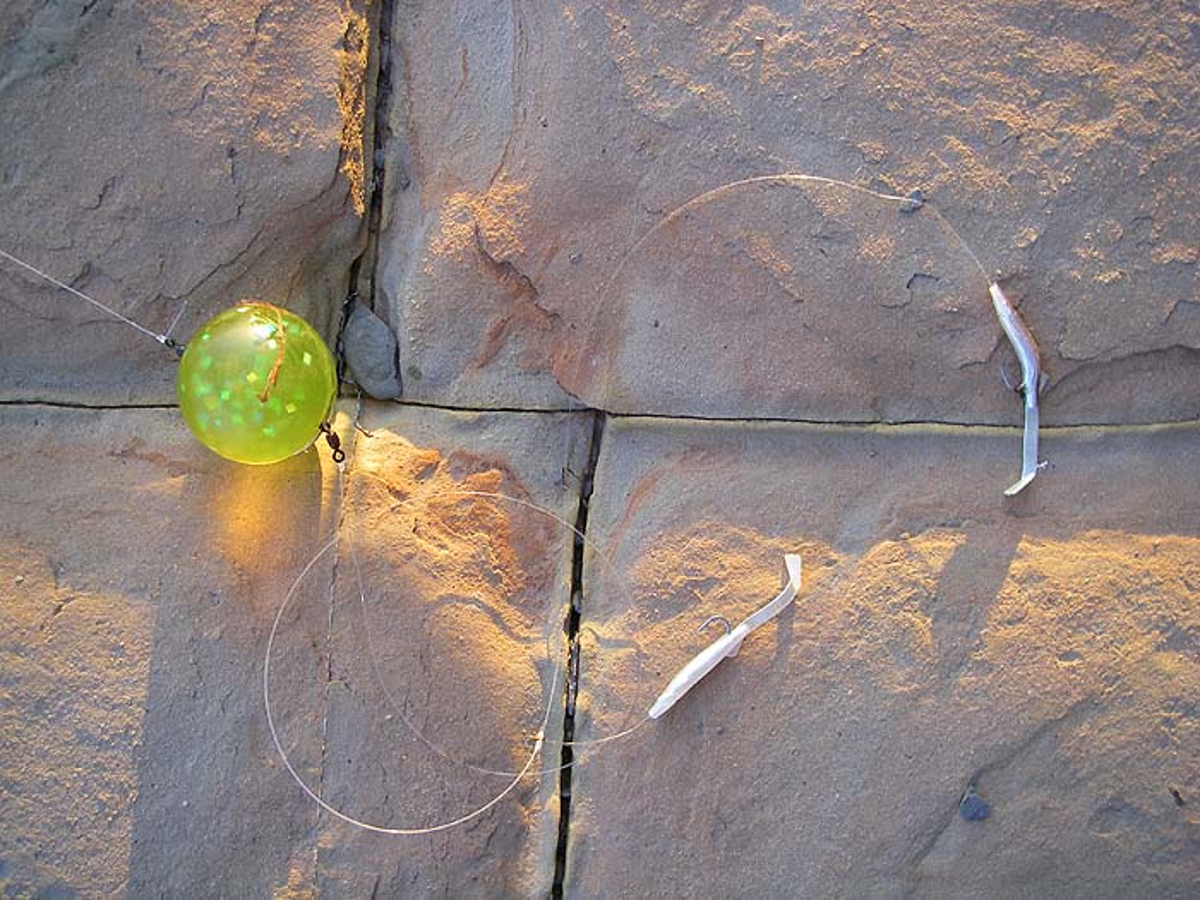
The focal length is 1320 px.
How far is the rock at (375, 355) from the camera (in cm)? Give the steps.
Opposite edges: (362, 301), (372, 398)
Real size ≈ 3.5 cm
Size in the image = √((372 - 362)² + (398 - 301)²) = 98 px
Depth = focal length × real size / size in the image = 1320 × 3.5 / 98 = 47.1 cm
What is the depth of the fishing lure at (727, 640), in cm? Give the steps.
Opposite edges: (801, 559), (655, 720)
Real size ≈ 7.6 cm
Size in the image = √((801 - 655)² + (720 - 559)²) = 217 px
Depth = focal length × real size / size in the image = 1320 × 7.6 / 217 = 46.2 cm
